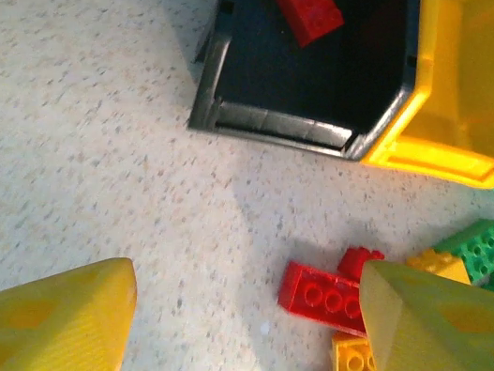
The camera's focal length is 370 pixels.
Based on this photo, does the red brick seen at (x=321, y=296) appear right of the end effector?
yes
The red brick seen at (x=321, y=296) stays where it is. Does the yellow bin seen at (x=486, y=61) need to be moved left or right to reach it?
left
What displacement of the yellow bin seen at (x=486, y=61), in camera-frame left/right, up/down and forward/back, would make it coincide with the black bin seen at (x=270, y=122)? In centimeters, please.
18.3 cm to the left, 5.5 cm down, 7.0 cm back
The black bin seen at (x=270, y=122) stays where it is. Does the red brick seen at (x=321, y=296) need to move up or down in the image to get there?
up
